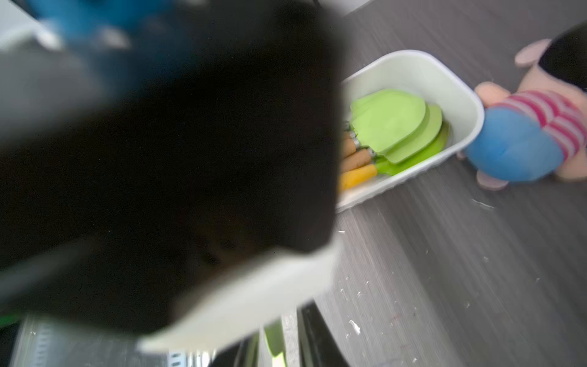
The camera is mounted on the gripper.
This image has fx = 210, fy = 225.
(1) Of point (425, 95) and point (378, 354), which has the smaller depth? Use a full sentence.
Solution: Of the two, point (425, 95) and point (378, 354), the one nearest the camera is point (378, 354).
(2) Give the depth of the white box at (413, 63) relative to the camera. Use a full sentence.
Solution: The scene depth at the white box at (413, 63) is 11.6 inches.
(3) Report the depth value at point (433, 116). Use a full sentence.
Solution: Point (433, 116) sits 10.9 inches from the camera.
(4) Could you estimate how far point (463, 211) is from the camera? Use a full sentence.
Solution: Point (463, 211) sits 10.1 inches from the camera.
